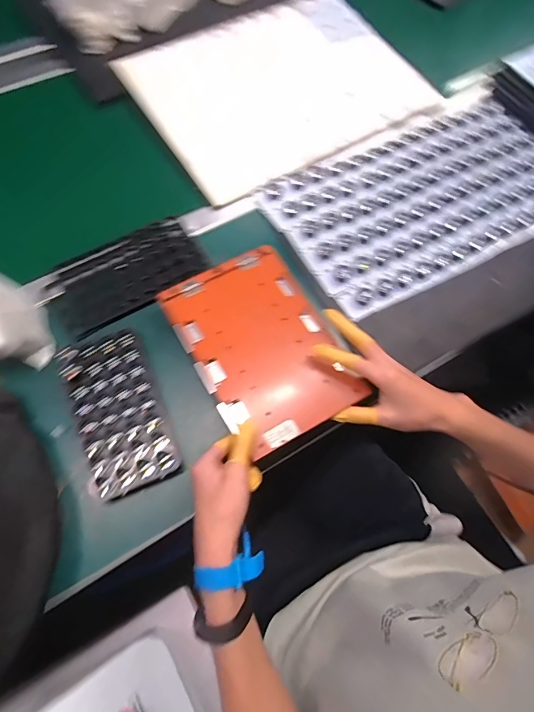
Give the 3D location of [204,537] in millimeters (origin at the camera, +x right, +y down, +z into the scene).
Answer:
(-59, 172, 373)

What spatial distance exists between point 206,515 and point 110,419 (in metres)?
0.180

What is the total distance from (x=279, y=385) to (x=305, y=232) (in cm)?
25.3

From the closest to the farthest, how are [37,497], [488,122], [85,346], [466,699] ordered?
[466,699], [37,497], [85,346], [488,122]

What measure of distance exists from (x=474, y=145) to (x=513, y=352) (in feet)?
1.855

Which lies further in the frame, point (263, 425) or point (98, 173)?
point (98, 173)

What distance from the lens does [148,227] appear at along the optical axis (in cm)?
57.0

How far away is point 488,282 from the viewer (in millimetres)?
580

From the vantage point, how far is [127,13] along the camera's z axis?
73.4 cm

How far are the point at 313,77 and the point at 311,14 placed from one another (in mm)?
109

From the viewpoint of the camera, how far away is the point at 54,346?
0.520 metres

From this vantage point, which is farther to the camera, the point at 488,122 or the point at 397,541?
the point at 488,122

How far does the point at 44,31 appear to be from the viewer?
29.19 inches

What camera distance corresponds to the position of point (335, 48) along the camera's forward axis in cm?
78.5

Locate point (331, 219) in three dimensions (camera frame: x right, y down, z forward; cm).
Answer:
(9.7, -20.4, 58.9)

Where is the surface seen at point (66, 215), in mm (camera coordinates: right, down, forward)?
(-361, -252, 709)

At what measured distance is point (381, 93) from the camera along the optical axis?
0.815 m

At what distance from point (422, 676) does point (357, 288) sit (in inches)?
16.87

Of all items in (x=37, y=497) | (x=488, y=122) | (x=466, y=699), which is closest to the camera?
(x=466, y=699)

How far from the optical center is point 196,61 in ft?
2.563

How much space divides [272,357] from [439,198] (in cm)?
38.5

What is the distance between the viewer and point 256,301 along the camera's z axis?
1.670 feet

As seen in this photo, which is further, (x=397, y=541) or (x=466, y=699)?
(x=397, y=541)
